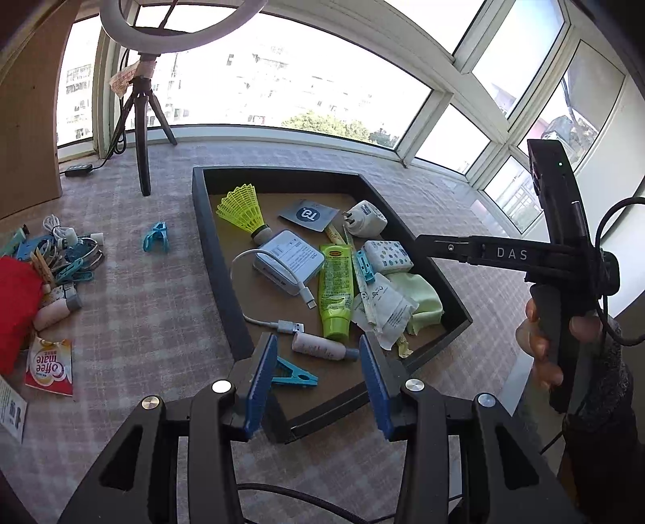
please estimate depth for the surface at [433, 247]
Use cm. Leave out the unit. 18.7
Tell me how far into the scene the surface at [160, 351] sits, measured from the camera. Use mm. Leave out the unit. 194
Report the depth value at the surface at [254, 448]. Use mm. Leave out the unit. 175
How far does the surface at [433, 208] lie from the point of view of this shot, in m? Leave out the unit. 0.651
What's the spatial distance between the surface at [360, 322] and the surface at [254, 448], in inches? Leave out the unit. 7.1
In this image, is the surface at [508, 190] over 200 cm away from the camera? no
